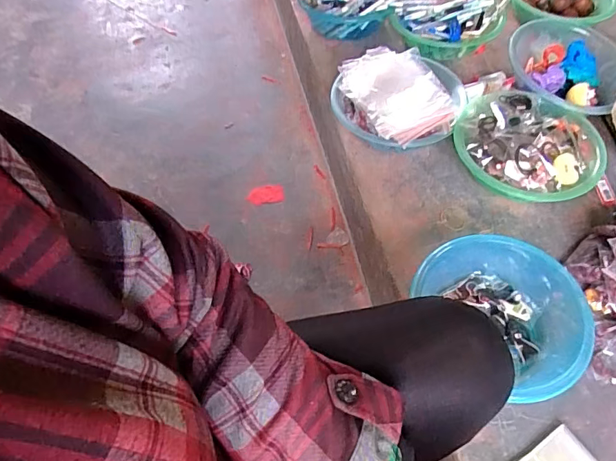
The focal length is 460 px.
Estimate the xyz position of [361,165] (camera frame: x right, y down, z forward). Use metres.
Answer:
(0.098, -0.117, 0.828)

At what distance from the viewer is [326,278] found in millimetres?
902

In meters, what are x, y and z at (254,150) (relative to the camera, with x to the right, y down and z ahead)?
(-0.129, -0.193, 1.113)

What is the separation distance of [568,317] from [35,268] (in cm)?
65.0

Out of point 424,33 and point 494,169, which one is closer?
point 494,169

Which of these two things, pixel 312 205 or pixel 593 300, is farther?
pixel 312 205

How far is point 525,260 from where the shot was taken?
64.0 cm

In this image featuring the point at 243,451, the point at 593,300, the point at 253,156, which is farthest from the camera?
the point at 253,156

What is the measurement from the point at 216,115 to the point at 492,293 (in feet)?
2.71

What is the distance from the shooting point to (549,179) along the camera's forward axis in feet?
2.29

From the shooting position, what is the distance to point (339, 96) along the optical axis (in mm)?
815

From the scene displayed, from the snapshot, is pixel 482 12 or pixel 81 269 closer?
pixel 81 269

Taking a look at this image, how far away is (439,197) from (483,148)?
106 mm

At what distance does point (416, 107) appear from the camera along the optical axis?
0.75 metres

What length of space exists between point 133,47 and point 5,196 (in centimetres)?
138.6

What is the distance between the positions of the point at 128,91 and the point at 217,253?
112.7cm

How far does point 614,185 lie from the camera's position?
2.499 feet

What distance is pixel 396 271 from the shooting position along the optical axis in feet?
2.34

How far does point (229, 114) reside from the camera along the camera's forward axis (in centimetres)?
118.0

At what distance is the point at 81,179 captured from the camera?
23.4cm

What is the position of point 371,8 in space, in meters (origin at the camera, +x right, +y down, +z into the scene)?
(0.127, -0.444, 0.917)

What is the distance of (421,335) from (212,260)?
191 mm

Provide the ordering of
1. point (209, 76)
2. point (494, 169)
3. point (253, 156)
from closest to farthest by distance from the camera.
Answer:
point (494, 169), point (253, 156), point (209, 76)
